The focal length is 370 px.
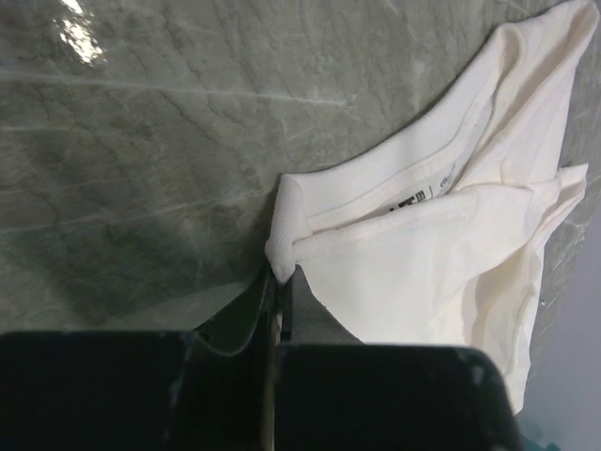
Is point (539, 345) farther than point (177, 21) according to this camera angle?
Yes

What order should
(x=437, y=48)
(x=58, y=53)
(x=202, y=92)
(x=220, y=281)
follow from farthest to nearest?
1. (x=437, y=48)
2. (x=220, y=281)
3. (x=202, y=92)
4. (x=58, y=53)

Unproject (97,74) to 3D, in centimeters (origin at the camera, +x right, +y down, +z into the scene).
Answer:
(-5.1, -3.8, 9.1)

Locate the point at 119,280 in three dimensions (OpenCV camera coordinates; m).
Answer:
(-0.057, 0.017, 0.116)

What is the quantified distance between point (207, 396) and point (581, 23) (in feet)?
0.94

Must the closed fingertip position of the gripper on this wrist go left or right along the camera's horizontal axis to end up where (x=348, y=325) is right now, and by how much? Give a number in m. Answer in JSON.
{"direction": "right", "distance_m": 0.032}

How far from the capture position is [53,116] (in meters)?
0.09

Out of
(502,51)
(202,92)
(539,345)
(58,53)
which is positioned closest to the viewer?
(58,53)

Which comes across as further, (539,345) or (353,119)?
(539,345)

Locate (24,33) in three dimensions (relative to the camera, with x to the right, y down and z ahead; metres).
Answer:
(-0.060, -0.043, 0.080)

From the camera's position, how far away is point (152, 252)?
11.9 cm

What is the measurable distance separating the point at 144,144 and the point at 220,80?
0.097ft

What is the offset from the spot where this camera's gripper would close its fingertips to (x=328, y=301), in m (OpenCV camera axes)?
(0.020, 0.017, 0.025)

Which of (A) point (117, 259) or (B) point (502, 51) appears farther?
(B) point (502, 51)

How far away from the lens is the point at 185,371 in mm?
37

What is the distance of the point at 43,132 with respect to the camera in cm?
8.9

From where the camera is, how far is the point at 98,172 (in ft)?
0.33

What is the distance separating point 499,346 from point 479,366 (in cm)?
33.9

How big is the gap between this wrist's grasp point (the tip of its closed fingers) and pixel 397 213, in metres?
0.07

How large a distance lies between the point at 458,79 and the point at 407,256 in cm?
9.3

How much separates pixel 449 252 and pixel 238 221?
145mm

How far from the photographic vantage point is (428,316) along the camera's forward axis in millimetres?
238

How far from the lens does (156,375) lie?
0.103ft

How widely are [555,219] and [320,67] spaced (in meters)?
0.28

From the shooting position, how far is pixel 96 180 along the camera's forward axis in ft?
0.33

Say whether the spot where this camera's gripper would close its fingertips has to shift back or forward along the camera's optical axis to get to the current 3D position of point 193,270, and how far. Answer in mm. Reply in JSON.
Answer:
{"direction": "back", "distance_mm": 18}

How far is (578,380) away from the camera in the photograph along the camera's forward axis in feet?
2.01
